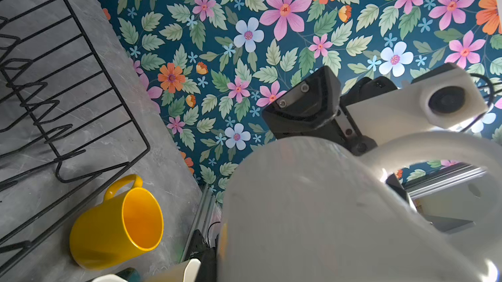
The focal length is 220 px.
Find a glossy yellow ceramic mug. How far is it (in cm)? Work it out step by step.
Position in the image: (118, 230)
Edge pixels: (103, 201), (128, 259)
Apparent span = sqrt((128 - 103)**2 + (259 - 201)**2) = 63 px
Real span ~ 7.7 cm
Distance = focal length * real span / apparent span = 220 * 7.7 / 63 = 26.9 cm
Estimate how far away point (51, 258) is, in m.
0.271
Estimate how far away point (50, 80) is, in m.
0.369
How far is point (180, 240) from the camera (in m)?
0.534
